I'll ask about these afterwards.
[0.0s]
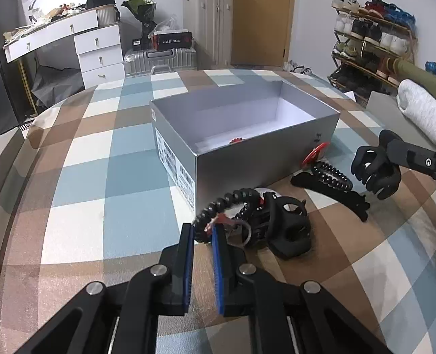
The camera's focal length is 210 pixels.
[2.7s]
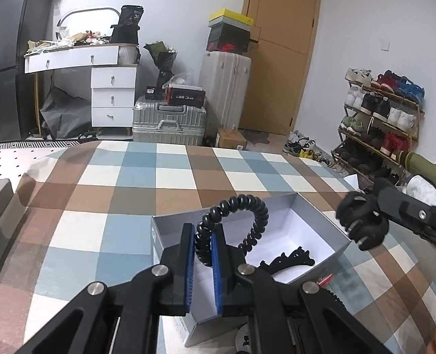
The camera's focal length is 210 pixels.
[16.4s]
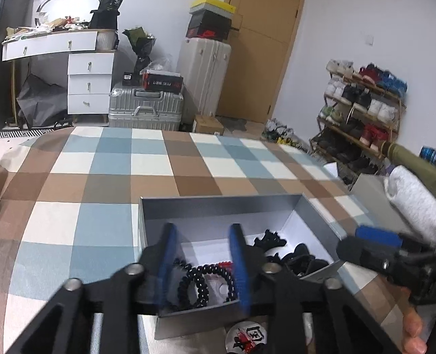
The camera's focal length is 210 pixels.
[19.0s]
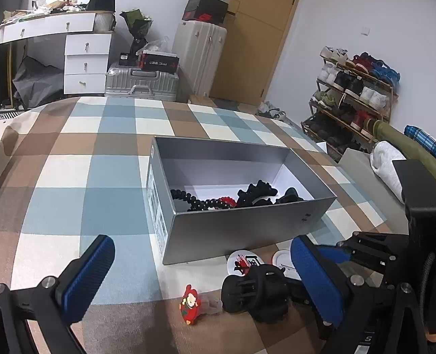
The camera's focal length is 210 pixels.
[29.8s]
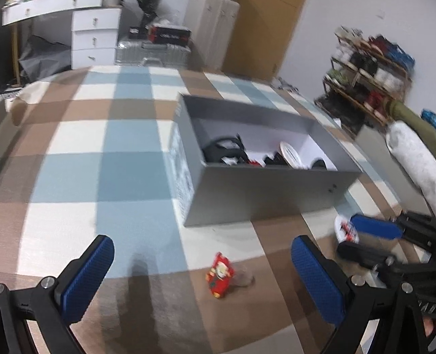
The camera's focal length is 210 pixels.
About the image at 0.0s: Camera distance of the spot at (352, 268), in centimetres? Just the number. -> 13.8
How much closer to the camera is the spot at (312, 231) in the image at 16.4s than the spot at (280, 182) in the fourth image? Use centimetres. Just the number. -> 7.3
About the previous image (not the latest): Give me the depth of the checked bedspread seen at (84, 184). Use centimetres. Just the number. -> 19.3
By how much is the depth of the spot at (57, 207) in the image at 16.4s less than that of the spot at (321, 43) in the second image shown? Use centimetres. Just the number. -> 157.5
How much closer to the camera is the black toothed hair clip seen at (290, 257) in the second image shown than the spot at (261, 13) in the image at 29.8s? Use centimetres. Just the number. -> 140.4
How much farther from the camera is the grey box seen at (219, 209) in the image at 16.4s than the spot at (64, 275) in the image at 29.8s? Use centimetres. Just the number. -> 13.5
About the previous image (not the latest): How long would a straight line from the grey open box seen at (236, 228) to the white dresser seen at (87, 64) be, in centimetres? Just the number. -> 155.6
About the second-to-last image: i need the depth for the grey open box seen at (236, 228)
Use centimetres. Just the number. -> 15.8
